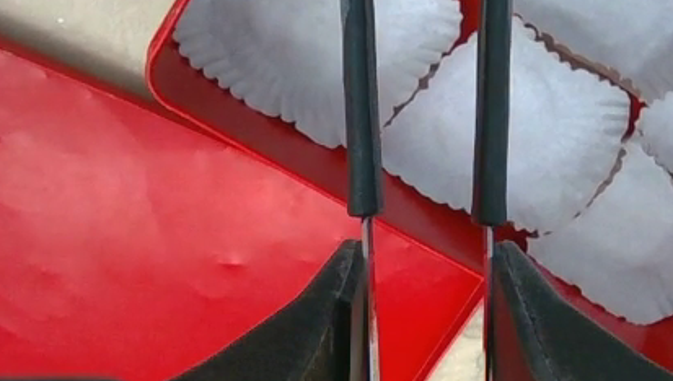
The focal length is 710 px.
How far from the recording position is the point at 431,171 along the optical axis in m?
0.270

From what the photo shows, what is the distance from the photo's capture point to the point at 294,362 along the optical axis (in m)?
0.085

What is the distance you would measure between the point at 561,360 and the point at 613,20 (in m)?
0.195

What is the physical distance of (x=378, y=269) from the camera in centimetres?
30.6

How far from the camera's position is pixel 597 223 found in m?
0.288

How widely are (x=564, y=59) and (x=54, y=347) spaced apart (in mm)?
243

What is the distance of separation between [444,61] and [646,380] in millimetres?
191

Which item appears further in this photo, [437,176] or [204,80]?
[437,176]

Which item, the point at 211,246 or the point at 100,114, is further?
the point at 211,246

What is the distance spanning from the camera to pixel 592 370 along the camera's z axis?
7.8 centimetres

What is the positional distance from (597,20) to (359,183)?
0.151m

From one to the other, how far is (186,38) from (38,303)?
0.448 feet

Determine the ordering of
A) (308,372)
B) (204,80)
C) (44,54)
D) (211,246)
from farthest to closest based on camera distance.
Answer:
(211,246) → (44,54) → (204,80) → (308,372)

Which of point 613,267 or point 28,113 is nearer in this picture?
point 28,113

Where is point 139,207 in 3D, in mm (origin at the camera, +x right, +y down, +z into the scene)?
(-75, 7, 290)

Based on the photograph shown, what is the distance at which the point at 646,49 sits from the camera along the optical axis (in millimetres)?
247

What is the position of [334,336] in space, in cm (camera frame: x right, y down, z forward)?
(0.0, 1.9, 9.4)

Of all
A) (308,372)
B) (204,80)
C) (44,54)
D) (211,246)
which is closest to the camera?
(308,372)

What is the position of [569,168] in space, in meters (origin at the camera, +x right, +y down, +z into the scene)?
(0.094, -0.009, 0.275)

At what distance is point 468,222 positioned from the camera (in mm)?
270

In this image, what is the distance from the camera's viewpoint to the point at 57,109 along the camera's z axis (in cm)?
27.0

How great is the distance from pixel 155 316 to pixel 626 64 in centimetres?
21.8

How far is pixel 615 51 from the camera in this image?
9.77 inches
